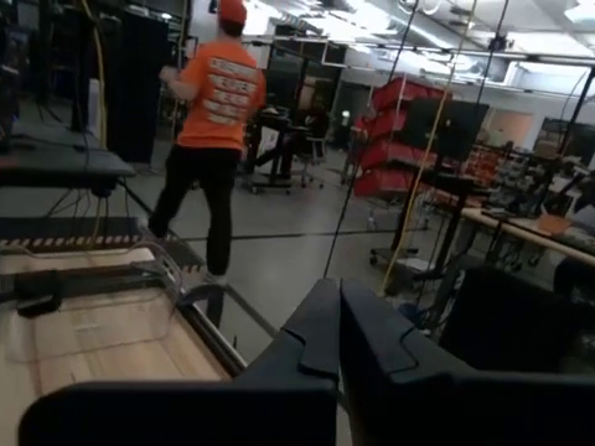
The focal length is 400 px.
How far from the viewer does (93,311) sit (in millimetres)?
679

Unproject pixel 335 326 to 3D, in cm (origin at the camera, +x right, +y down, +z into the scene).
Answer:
(0.7, 2.0, 7.7)

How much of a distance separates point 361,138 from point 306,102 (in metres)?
0.91

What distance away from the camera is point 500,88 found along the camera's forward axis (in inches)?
182.97

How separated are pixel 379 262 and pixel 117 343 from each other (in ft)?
9.93

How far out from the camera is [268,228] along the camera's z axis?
3680 millimetres

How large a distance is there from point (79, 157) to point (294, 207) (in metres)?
3.48

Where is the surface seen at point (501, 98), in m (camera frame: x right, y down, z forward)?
(2.326, -1.422, 4.655)

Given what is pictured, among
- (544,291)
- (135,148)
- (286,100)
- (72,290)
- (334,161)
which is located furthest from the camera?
(334,161)

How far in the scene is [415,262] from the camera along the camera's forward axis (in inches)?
128.11

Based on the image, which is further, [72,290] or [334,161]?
[334,161]

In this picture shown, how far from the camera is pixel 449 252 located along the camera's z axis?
127.61 inches

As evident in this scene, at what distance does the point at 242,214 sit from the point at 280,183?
1215 mm

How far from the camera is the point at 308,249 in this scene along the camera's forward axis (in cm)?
340.9

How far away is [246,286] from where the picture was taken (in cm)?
258.8

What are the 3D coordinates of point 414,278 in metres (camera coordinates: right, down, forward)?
(0.881, 0.416, 3.071)

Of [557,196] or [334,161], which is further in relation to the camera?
[334,161]

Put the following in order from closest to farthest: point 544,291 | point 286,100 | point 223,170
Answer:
1. point 544,291
2. point 223,170
3. point 286,100

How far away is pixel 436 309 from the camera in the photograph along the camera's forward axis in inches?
103.40

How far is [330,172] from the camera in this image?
5.31 meters

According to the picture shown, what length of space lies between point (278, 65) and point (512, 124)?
2.74 meters

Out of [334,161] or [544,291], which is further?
[334,161]

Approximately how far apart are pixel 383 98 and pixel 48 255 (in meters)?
3.65
